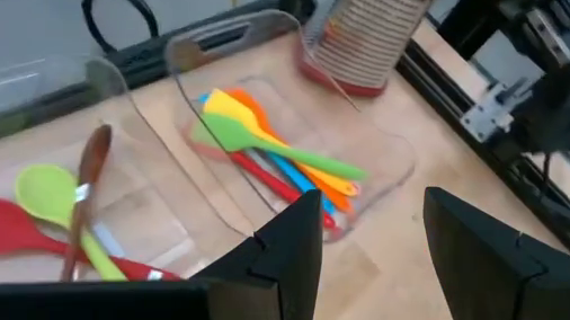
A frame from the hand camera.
hand lateral shift for the green spoon located at (x=51, y=195):
25.8 cm left
three-part TCP move to the red spoon located at (x=6, y=225):
28.4 cm left, then 11.6 cm down, then 15.8 cm forward
left or right from the fingertips to the brown-handled utensil located at (x=86, y=184):
left
the brown-handled utensil located at (x=86, y=184) forward distance from tips along the gripper's pointing direction:
19.1 cm
fingertips to the green spoon located at (x=51, y=195) along approach axis:
17.9 cm
